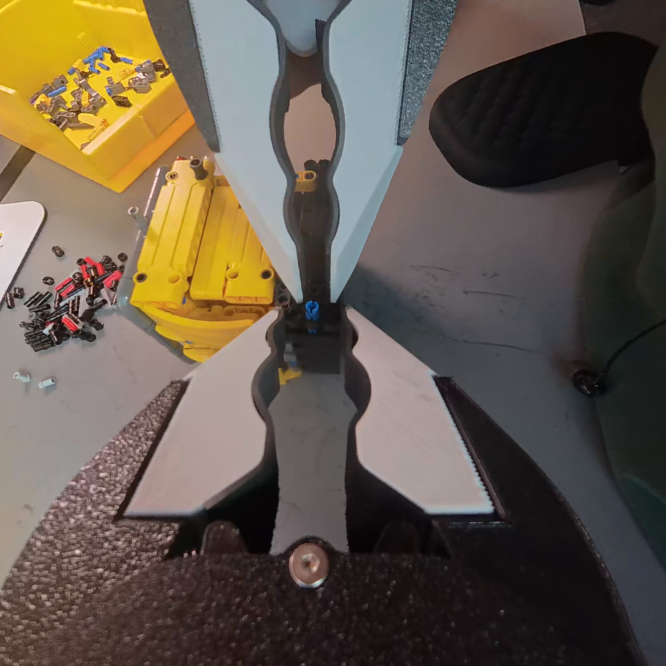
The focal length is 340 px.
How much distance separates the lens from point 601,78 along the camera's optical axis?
0.928 ft

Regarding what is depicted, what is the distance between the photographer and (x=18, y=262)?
1.026 feet

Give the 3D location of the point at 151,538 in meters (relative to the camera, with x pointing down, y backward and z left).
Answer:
(0.036, -0.056, 0.031)

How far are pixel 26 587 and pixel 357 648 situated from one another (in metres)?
0.05

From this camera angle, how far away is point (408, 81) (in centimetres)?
11.3

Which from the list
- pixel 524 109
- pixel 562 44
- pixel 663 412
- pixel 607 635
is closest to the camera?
pixel 607 635

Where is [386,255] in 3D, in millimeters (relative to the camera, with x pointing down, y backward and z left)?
(-56, -261, -39)

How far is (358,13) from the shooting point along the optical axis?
4.14 inches

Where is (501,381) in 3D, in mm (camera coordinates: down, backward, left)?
(30, -207, -99)

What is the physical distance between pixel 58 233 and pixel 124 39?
0.30 meters

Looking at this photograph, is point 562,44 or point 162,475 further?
point 562,44

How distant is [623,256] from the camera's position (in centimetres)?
20.1

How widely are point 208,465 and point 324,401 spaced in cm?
15.0

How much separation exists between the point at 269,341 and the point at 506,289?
0.610 feet

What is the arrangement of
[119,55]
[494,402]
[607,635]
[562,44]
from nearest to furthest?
1. [607,635]
2. [494,402]
3. [562,44]
4. [119,55]

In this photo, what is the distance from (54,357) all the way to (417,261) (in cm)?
29.0

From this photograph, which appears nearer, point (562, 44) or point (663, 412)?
point (663, 412)

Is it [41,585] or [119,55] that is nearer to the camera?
[41,585]

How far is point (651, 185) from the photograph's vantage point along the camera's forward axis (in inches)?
8.22

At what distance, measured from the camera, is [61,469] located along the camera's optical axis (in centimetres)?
21.8

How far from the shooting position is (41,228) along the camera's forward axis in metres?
0.34

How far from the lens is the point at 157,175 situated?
18.6 cm
